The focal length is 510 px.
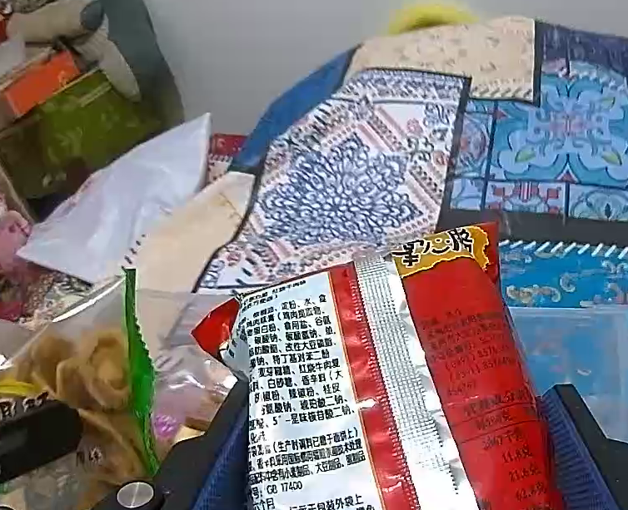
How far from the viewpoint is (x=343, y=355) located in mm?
112

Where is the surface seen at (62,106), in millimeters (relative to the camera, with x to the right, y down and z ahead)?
(-759, -436, 1361)

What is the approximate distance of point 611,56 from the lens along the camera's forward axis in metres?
0.44

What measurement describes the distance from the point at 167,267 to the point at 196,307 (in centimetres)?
6.7

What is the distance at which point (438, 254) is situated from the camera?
12.5 centimetres

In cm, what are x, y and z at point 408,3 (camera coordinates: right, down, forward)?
(22.0, -64.4, 119.1)

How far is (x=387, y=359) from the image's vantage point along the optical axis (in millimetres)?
109

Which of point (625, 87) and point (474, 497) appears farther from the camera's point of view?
point (625, 87)

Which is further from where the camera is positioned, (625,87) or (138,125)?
(138,125)

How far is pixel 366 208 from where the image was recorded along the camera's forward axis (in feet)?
1.39

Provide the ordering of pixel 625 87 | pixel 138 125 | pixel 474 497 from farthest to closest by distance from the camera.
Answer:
1. pixel 138 125
2. pixel 625 87
3. pixel 474 497

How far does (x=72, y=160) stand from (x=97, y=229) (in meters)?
0.42

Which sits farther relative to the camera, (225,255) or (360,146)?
(360,146)

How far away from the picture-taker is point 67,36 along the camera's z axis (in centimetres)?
139.2

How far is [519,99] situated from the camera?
16.47 inches

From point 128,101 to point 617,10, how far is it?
141.4 cm

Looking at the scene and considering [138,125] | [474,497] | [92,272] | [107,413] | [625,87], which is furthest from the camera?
[138,125]

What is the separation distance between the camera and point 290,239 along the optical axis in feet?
1.31

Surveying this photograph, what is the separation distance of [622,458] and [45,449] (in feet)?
0.53

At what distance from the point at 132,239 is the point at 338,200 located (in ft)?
1.72

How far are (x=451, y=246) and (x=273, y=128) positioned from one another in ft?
1.69

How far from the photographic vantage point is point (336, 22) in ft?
4.28

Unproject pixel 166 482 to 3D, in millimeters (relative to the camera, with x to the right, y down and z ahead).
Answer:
(-27, 40, 83)
